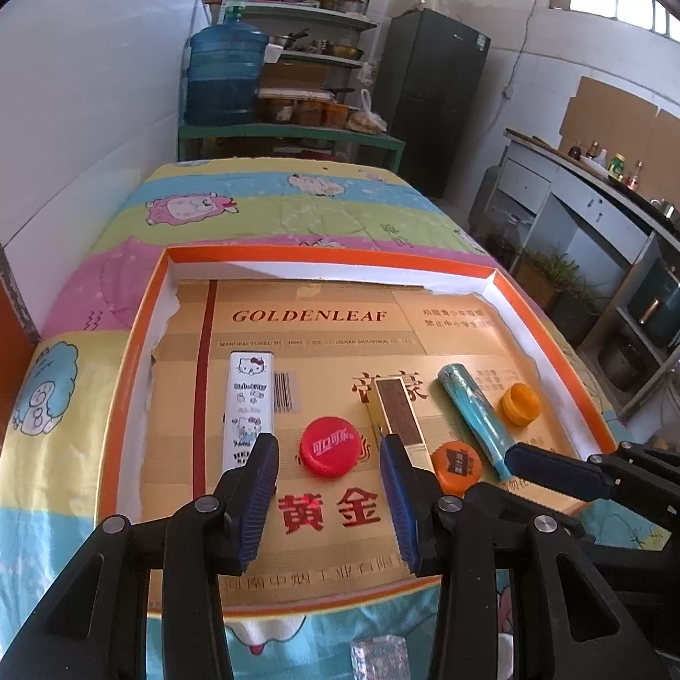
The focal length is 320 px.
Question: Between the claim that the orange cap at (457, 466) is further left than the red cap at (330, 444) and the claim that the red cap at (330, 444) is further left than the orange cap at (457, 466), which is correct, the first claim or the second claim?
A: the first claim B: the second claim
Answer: B

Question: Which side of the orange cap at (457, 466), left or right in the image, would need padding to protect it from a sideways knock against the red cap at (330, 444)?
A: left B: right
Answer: A

